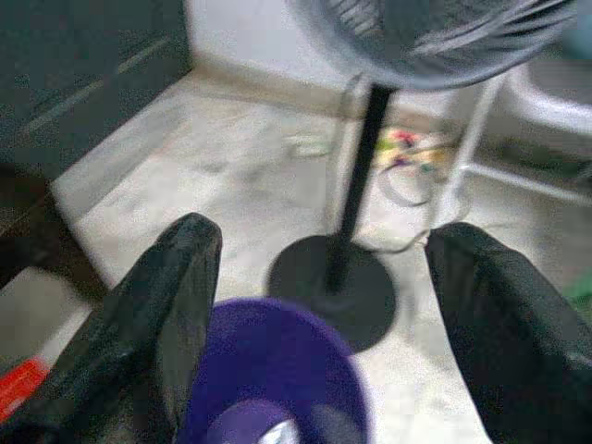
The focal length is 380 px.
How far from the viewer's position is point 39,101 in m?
0.890

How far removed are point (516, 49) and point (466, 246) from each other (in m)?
0.304

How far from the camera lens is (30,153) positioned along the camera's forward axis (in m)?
0.908

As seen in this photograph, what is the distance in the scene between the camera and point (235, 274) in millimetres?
847

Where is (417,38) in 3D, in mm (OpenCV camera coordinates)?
(108, -158, 333)

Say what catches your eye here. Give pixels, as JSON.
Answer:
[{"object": "bin", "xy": [277, 378]}]

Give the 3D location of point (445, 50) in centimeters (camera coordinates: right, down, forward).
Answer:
(13.1, -14.6, 33.0)

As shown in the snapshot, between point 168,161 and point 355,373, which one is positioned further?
point 168,161

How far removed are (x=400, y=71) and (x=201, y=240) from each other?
0.319 meters

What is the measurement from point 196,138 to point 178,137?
5.5cm

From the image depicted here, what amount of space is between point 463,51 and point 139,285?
0.348 meters

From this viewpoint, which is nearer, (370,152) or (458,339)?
(458,339)

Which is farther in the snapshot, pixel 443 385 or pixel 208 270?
pixel 443 385

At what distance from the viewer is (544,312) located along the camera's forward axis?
0.199ft

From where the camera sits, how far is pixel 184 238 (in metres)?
0.081

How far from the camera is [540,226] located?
97.3cm

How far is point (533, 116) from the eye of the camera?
0.685m

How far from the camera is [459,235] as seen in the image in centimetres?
8.7
